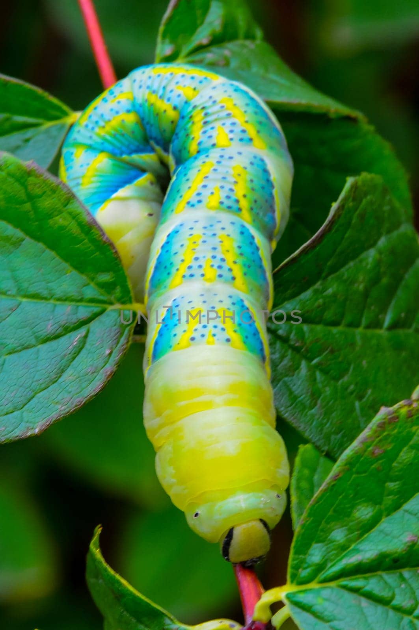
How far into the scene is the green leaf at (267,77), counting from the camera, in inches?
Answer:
6.5 inches
